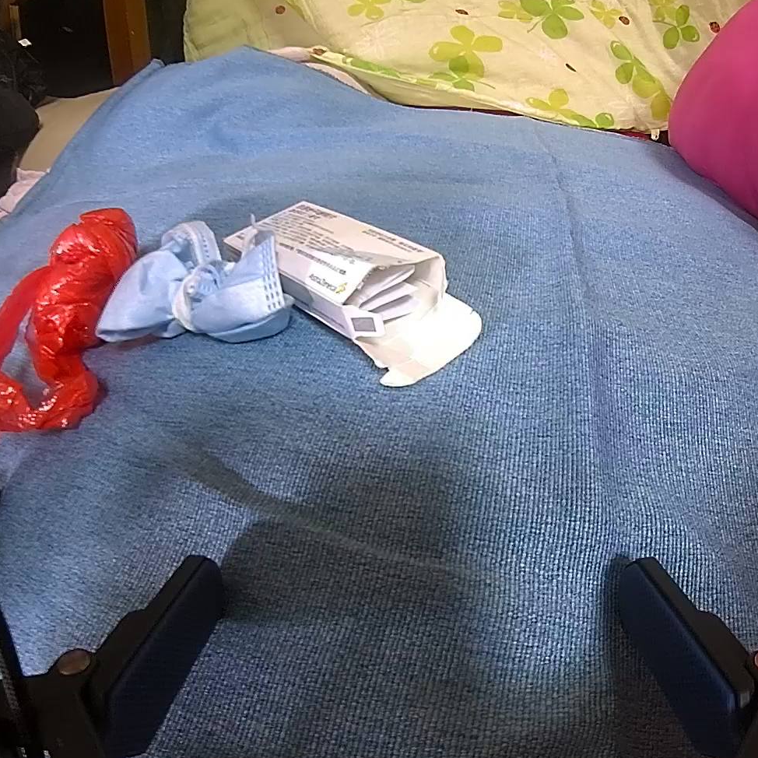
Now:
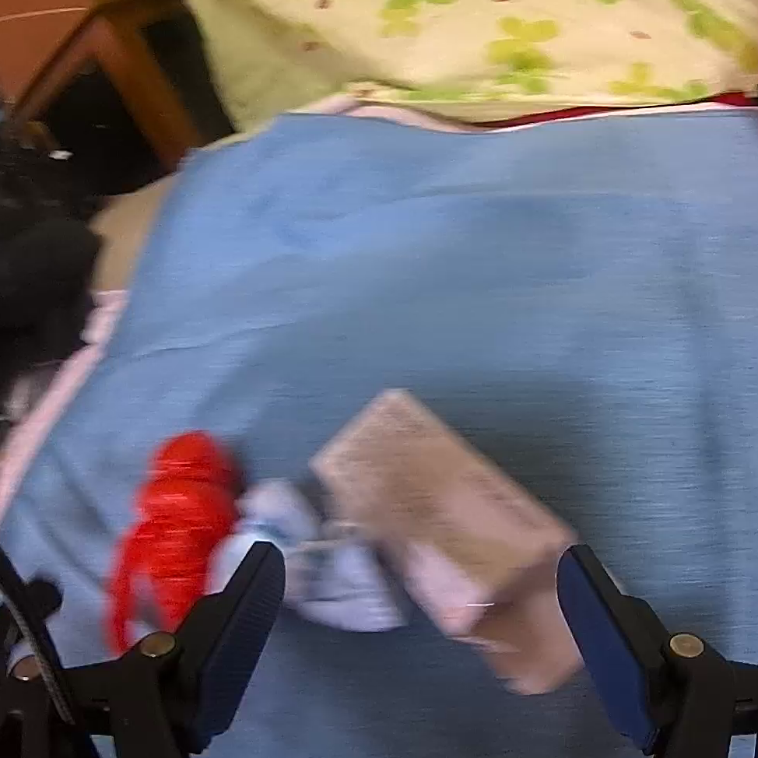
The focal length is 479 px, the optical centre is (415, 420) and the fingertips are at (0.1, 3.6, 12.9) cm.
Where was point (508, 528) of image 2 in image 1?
[394, 250]
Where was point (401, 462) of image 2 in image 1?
[306, 223]
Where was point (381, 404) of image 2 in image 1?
[291, 208]
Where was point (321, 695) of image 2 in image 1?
[192, 394]
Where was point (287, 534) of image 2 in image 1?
[186, 259]
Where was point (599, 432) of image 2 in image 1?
[468, 252]
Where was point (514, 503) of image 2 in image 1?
[402, 242]
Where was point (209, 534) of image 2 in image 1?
[110, 270]
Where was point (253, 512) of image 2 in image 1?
[156, 251]
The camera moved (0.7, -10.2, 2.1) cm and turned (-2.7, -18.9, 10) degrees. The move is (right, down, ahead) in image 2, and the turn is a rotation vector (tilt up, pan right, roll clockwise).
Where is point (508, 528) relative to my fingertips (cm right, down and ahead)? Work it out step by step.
In image 1: (394, 250)
Lens distortion: small
Corrected for the turn = (394, 250) rotated by (2.7, 18.9, -10) degrees = (523, 211)
Shift in y = 211 - 528 = -317 px
Pixels from centre = 211 - 420 = -209 px
Depth = (focal length * move down - pixels from centre * move ahead) / shift = (479 * (-10.2) - (-209) * 2.1) / (-317) = (-4885.8 - (-438.9)) / (-317) = -4446.9 / (-317) = 14.0 cm
Right of the camera = (x - centre x) * depth / focal length = (508 - 415) * 14.0 / 479 = 2.7 cm
Down from the camera = (y - centre y) * depth / focal length = (528 - 420) * 14.0 / 479 = 3.2 cm
From the fingertips = (right, down, depth) - fingertips = (2.7, 3.2, 14.0) - (0.1, 3.6, 12.9) = (2.6, -0.4, 1.1) cm
If I closed now, would that point be between the fingertips? maybe
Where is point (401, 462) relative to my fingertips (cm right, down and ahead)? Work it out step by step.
In image 1: (306, 223)
Lens distortion: noticeable, but triangulation still works here
Corrected for the turn = (306, 223) rotated by (2.7, 18.9, -10) degrees = (431, 211)
Shift in y = 211 - 462 = -251 px
Pixels from centre = 211 - 420 = -209 px
Depth = (focal length * move down - pixels from centre * move ahead) / shift = (479 * (-10.2) - (-209) * 2.1) / (-251) = (-4885.8 - (-438.9)) / (-251) = -4446.9 / (-251) = 17.7 cm
Right of the camera = (x - centre x) * depth / focal length = (401 - 415) * 17.7 / 479 = -0.5 cm
Down from the camera = (y - centre y) * depth / focal length = (462 - 420) * 17.7 / 479 = 1.6 cm
From the fingertips = (right, down, depth) - fingertips = (-0.5, 1.6, 17.7) - (0.1, 3.6, 12.9) = (-0.6, -2.0, 4.8) cm
If I closed now, would that point be between the fingertips? no
